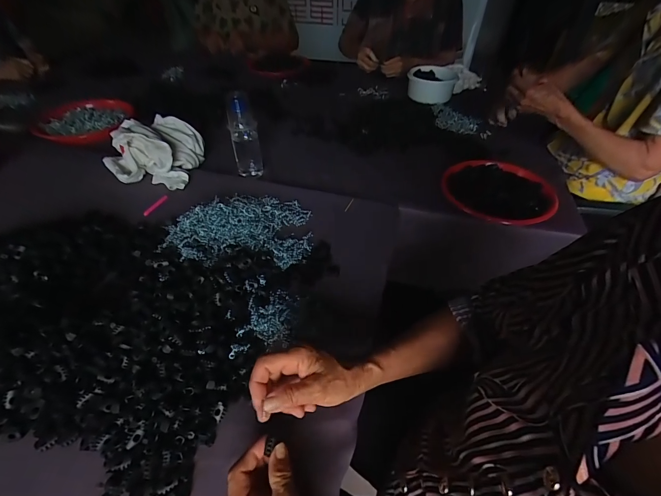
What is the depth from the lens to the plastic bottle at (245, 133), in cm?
72.6
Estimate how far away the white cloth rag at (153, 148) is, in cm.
74.0
